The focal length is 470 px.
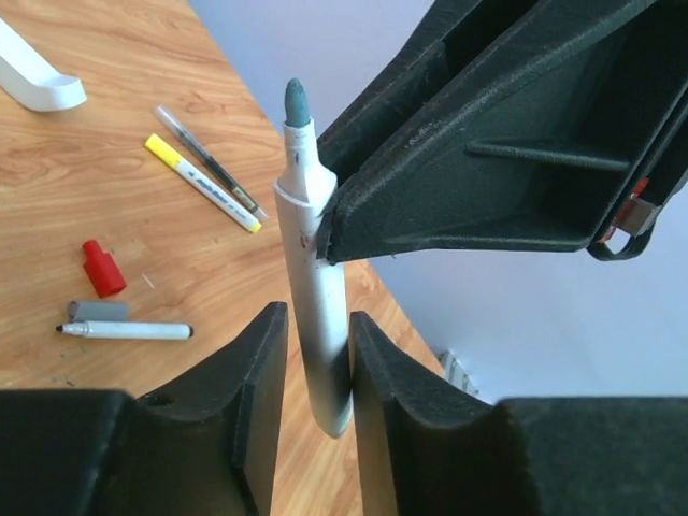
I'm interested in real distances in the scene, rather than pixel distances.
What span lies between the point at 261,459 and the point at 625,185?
10.9 cm

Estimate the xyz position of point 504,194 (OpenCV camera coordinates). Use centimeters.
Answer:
(4.0, -1.6, 11.7)

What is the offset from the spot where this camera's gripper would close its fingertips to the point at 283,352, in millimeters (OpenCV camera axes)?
(-8, 7, -19)

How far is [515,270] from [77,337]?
1.824 feet

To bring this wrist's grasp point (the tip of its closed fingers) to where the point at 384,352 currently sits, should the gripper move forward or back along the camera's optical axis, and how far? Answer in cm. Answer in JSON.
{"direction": "back", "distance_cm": 4.5}

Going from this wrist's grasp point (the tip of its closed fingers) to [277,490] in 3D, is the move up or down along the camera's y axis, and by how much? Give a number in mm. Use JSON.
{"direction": "down", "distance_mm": 126}

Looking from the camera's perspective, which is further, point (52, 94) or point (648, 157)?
point (52, 94)

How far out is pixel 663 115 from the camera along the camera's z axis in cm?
11.1

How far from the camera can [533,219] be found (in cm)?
12.6

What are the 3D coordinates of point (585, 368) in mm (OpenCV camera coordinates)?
(330, 151, 649)

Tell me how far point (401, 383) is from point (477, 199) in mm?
50

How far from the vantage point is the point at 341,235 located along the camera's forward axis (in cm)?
8.9

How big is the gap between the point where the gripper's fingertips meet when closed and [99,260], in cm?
17.3

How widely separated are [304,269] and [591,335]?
644mm

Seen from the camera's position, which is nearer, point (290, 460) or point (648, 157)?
point (648, 157)

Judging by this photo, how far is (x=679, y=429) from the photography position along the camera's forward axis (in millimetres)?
34

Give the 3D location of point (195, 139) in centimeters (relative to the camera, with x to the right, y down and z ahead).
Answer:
(-13.8, -10.9, 42.1)

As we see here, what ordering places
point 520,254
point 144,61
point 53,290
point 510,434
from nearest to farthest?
point 510,434
point 53,290
point 144,61
point 520,254

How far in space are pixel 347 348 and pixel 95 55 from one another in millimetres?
389

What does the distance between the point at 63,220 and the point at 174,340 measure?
0.319 ft

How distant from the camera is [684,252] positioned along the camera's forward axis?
0.579 metres

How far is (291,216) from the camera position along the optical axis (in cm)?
9.1

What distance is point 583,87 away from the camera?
0.112 m

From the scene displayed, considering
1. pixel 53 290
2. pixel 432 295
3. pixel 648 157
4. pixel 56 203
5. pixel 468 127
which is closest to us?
pixel 468 127

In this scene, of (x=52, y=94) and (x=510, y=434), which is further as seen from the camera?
(x=52, y=94)

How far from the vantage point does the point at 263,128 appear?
0.595 meters

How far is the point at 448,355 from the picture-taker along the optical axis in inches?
26.96
